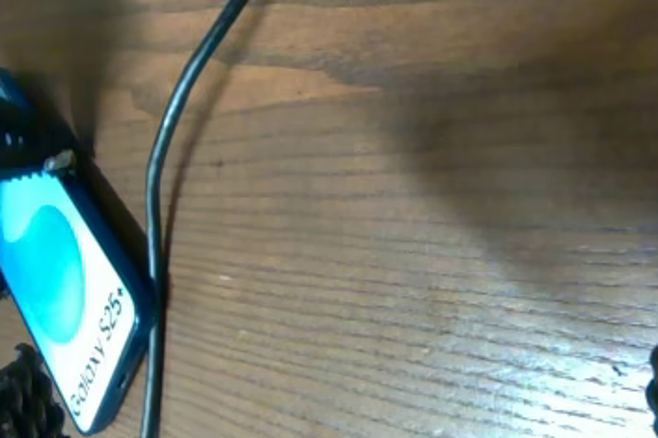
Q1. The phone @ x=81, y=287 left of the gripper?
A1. yes

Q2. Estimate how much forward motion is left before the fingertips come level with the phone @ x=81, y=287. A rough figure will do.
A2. 4 inches

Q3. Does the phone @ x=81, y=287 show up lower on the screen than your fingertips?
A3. no

